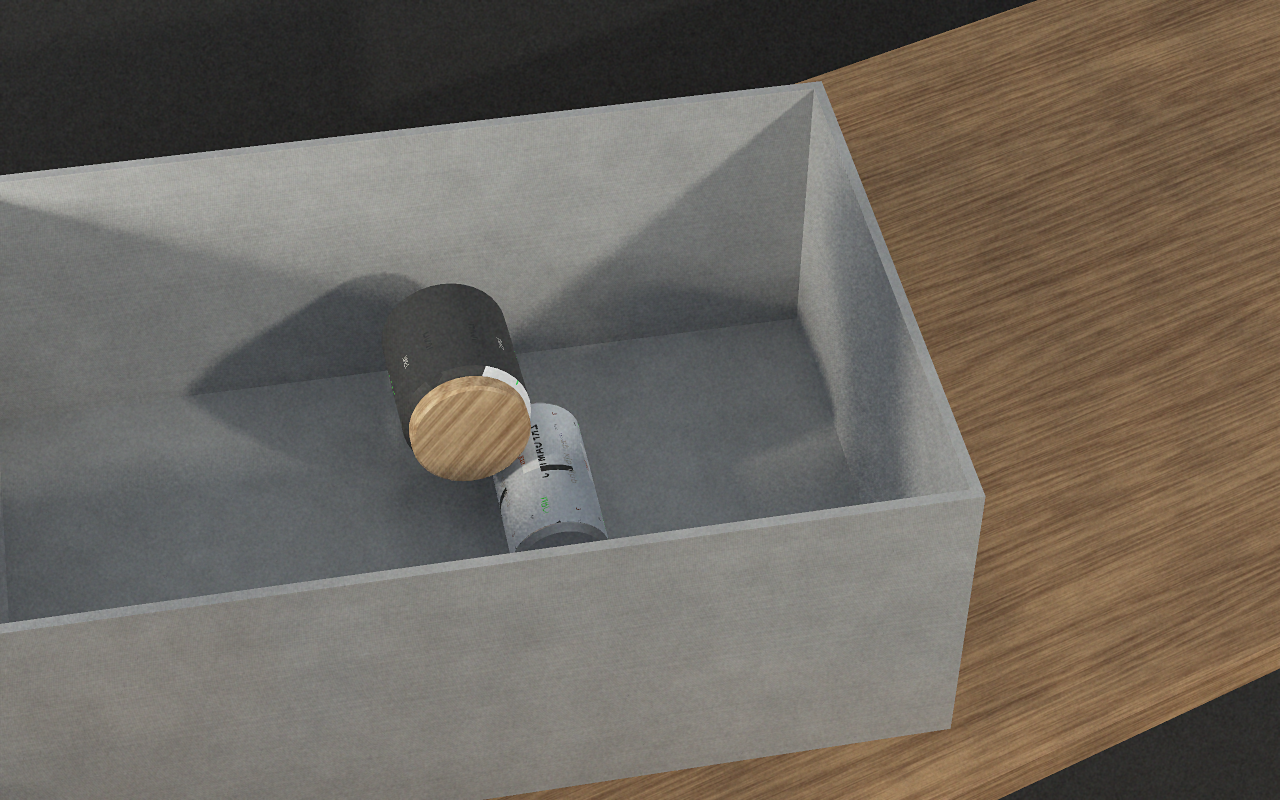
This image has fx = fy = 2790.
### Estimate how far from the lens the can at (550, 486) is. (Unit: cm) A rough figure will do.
186

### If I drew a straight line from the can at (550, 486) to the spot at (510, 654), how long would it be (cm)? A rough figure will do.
22

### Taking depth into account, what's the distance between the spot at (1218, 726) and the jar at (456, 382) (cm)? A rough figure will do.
135

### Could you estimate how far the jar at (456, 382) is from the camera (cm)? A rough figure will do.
183

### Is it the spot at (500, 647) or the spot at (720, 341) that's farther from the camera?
spot at (720, 341)

